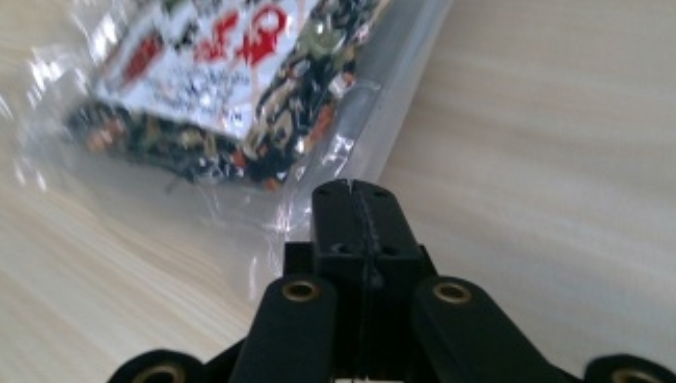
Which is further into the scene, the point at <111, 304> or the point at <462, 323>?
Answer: the point at <111, 304>
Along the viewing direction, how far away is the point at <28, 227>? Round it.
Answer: 20 cm
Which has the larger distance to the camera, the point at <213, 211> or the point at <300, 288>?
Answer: the point at <213, 211>
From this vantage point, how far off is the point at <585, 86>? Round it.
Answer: 16 cm
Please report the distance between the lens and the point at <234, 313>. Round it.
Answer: 16 cm
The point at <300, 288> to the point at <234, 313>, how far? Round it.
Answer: 10 cm
